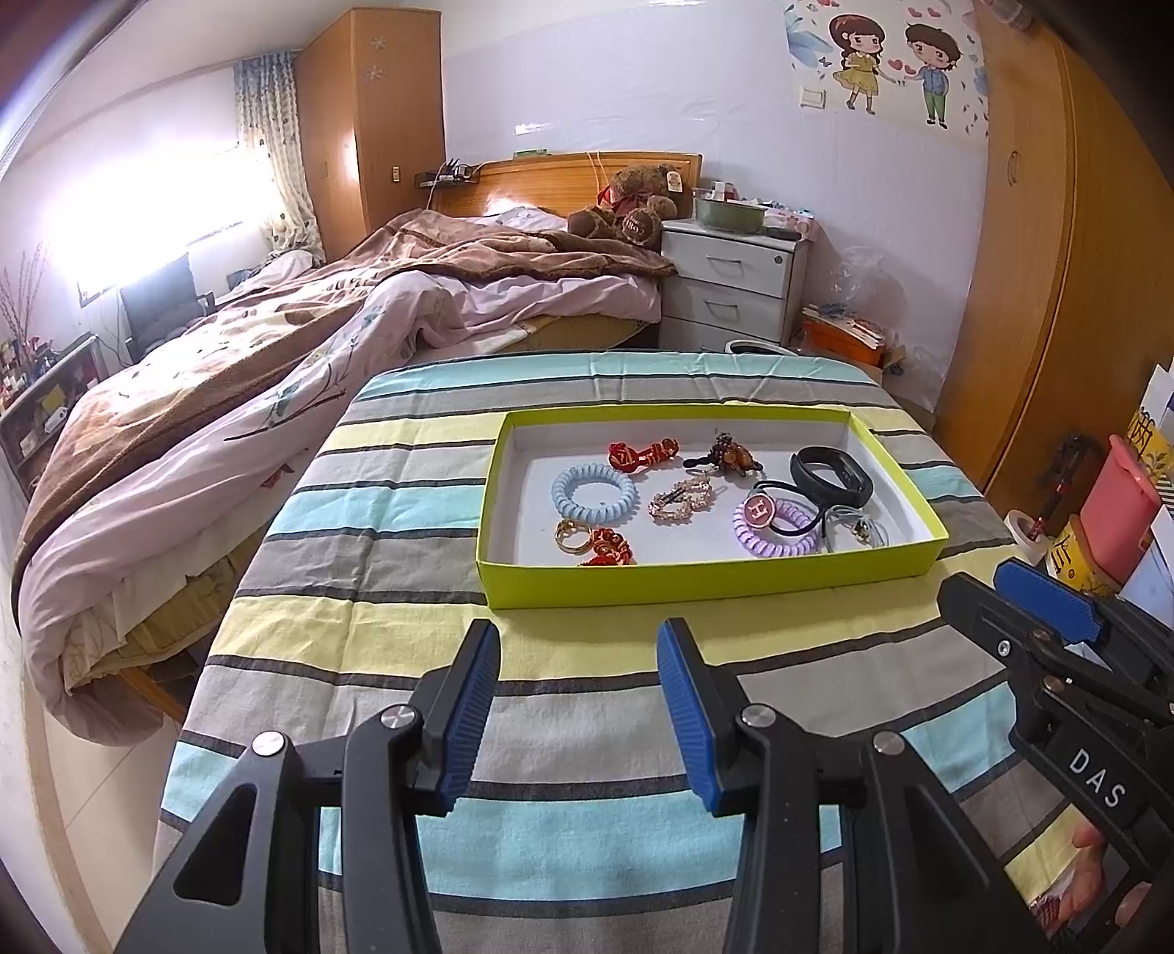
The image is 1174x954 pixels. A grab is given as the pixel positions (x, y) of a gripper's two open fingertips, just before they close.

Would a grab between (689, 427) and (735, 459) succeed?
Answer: No

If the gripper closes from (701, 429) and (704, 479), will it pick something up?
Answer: No

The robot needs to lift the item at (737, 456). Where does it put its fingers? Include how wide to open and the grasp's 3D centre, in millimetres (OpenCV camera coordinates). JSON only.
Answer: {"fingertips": [[699, 451], [753, 484]], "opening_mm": 50, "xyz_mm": [100, -33, 304]}

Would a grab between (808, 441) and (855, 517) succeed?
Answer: Yes

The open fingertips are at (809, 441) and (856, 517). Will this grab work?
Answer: Yes

